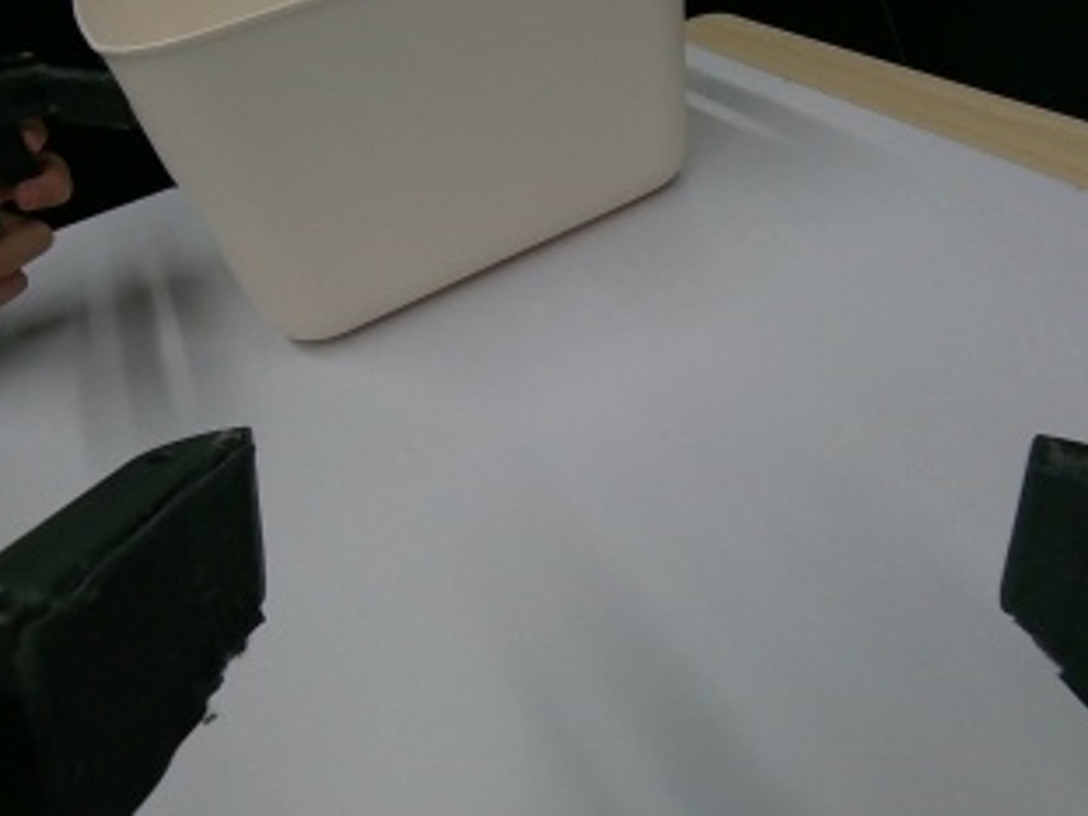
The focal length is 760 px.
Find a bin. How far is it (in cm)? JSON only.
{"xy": [414, 124], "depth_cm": 32.0}
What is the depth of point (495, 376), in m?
0.332
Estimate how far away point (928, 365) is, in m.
0.286
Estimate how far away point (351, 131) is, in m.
0.308
